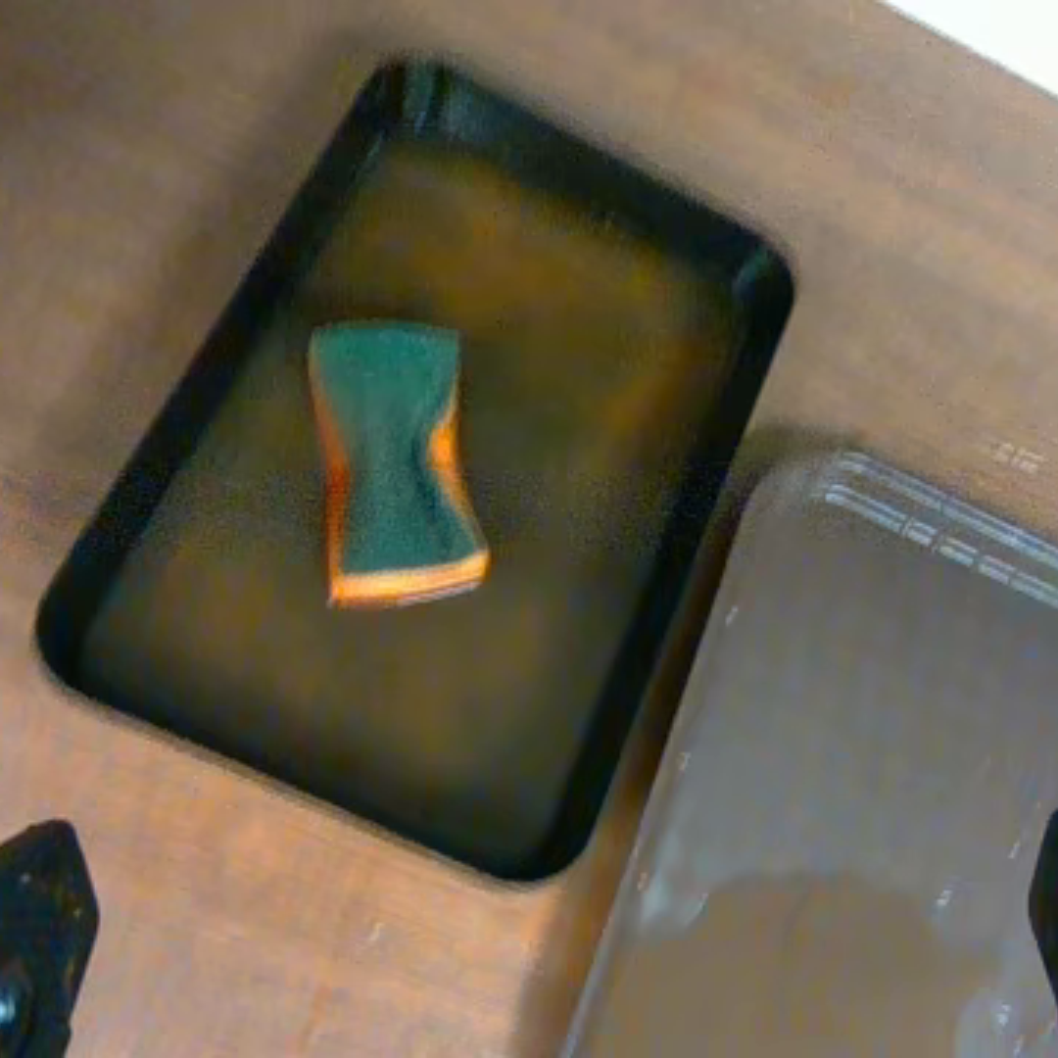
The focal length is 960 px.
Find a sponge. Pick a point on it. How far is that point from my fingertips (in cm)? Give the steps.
Where the fingertips would meet: pixel (561, 869), depth ≈ 9.5 cm
Sponge: pixel (407, 553), depth ≈ 33.3 cm
Forward = object depth − fingertip depth = 33.3 − 9.5 = 23.8 cm
Right of the fingertips ≈ -5.6 cm
Down from the fingertips ≈ -2.6 cm
Straight-line distance = √(forward² + right² + down²) = √(23.8² + (-5.6)² + (-2.6)²) = 24.6 cm
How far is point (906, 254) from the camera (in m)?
0.462
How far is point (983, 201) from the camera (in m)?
0.484
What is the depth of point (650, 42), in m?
0.457
